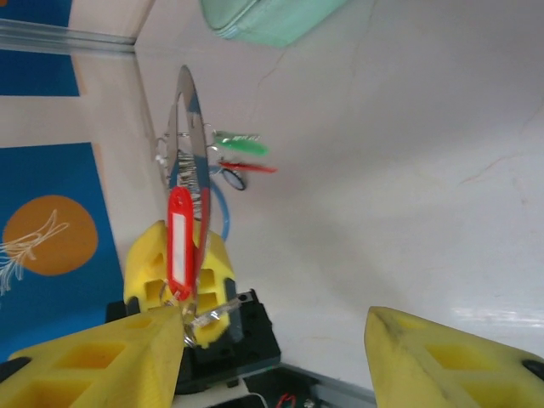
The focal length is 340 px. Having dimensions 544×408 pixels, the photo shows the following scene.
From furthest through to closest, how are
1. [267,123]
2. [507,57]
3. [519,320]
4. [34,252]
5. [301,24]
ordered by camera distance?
[34,252], [267,123], [301,24], [519,320], [507,57]

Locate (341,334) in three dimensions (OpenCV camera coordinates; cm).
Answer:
(8.8, 16.2, 41.4)

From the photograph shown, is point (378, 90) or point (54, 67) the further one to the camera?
point (54, 67)

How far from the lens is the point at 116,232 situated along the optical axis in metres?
0.739

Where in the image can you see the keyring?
(189,127)

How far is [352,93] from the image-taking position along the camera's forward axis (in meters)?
0.342

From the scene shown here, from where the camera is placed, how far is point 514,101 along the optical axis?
23.7cm

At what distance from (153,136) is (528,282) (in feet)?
2.501

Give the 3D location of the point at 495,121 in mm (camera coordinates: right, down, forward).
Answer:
(169, -62, 248)

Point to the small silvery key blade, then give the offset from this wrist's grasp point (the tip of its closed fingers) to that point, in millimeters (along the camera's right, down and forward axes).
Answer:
[208,314], offset (-32, 21, 70)

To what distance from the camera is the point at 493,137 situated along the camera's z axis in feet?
0.824

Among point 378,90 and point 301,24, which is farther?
point 301,24

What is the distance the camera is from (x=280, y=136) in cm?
44.0

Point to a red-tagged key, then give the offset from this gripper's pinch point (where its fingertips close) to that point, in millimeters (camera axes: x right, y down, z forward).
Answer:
(179,238), offset (-40, -19, 48)

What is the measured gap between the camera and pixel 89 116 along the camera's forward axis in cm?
75.3

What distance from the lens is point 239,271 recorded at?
0.585 m

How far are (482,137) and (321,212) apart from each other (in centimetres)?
19.1

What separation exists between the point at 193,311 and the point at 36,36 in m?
0.823

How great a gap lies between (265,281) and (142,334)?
0.462 metres

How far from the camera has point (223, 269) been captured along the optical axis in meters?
0.170
